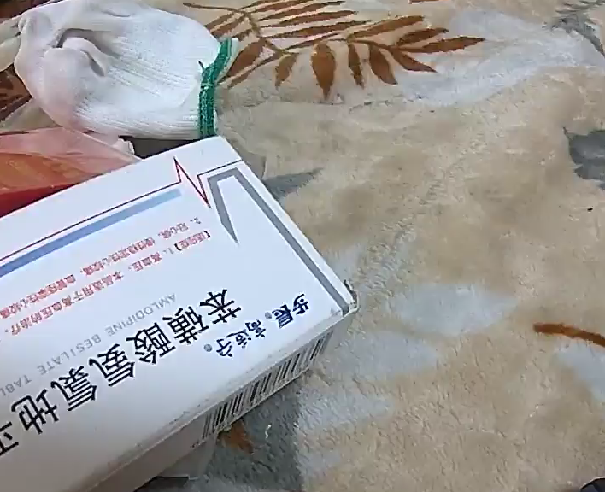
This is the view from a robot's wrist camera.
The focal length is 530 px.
Question: Is the distance from the camera to the spot at (331, 129) smaller than the distance from the camera to the spot at (348, 64)?
Answer: yep

Question: Estimate how far from the lens the spot at (347, 157) is. Give it in m.
Answer: 0.183 m

Question: Is it the spot at (520, 70) or the spot at (551, 260) that's farther from the camera?
Answer: the spot at (520, 70)

Question: Is the gap between the camera and the spot at (166, 38) smaller than 0.25 m?
Answer: yep

